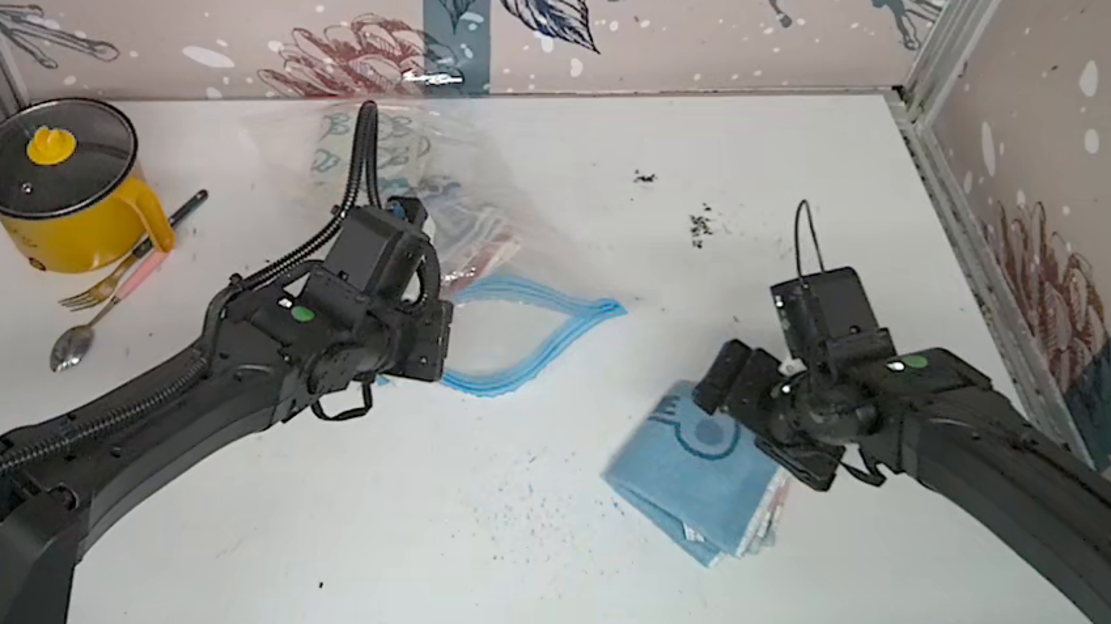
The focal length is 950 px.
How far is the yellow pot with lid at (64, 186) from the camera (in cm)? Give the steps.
True span ≈ 20.3 cm
Opposite edges: (34, 99), (95, 272)
Span in the image = √((95 − 34)² + (272 − 99)²) = 183 px
Distance from the camera = focal length × true span / span in the image = 950 × 20.3 / 183 = 105.4 cm
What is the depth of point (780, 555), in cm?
87.4
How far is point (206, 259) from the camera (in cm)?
107.7
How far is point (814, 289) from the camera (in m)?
0.697
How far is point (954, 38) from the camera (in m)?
1.177
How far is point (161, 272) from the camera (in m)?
1.069
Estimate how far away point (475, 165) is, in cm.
116.1
